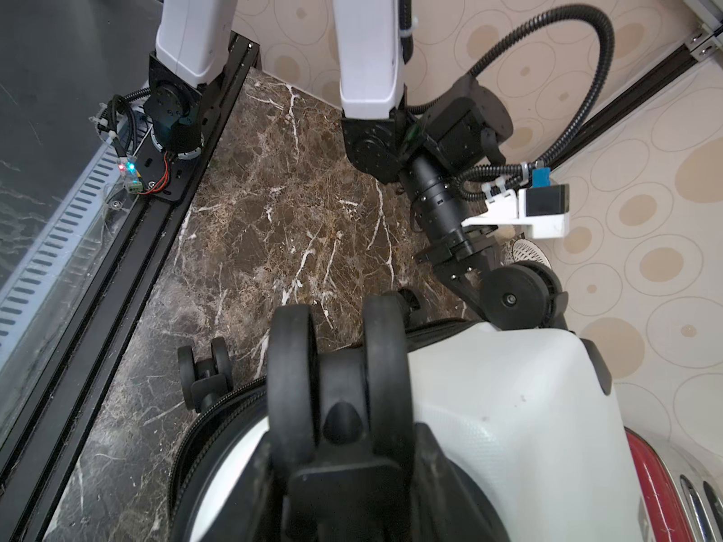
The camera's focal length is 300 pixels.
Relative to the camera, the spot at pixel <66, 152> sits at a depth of 37.9 cm.
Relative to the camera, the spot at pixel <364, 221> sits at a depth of 56.8 cm.
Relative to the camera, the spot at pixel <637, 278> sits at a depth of 58.0 cm.
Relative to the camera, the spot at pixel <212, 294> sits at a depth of 39.8 cm.
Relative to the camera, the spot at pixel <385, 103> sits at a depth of 28.6 cm.
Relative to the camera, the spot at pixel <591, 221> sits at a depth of 68.2 cm.
